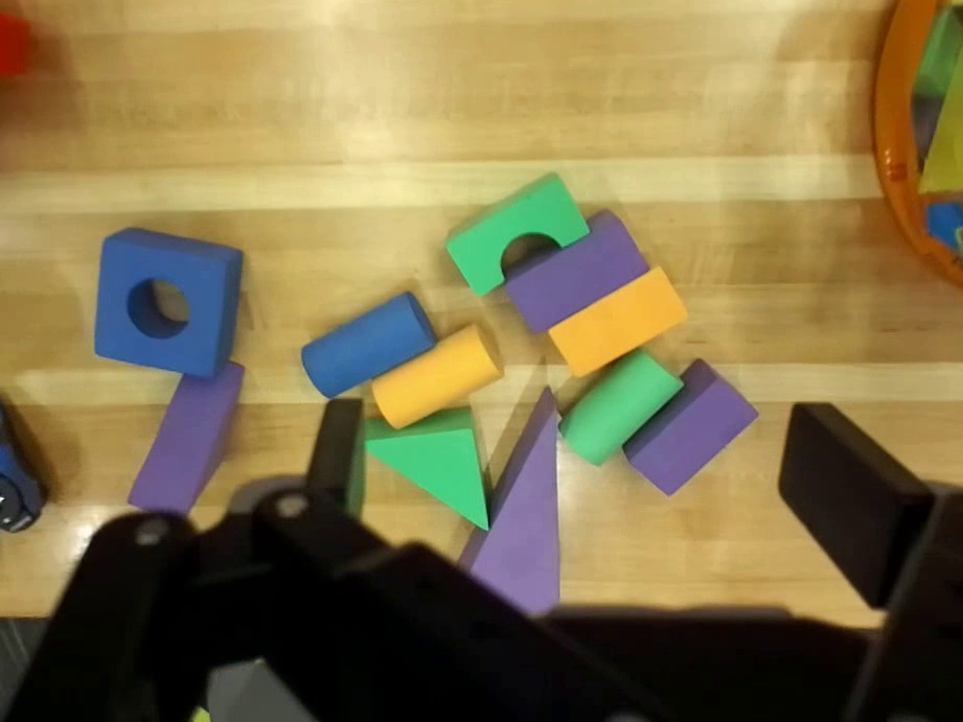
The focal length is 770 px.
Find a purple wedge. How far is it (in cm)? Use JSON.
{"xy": [524, 523], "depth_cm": 50.0}
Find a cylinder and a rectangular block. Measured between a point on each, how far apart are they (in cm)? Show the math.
Cylinder: at (436, 376), depth ≈ 45.9 cm
Rectangular block: at (617, 321), depth ≈ 44.6 cm
Offset across the image ≈ 11.0 cm
Depth offset = 45.9 − 44.6 = 1.3 cm
Total distance = √(offset across the image² + depth offset²) = √(11.0² + 1.3²) = 11.1 cm
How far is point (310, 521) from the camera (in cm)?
11.0
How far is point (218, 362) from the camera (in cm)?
47.7
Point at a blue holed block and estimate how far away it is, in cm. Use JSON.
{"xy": [167, 299], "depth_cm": 49.0}
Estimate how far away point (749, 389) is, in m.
0.502
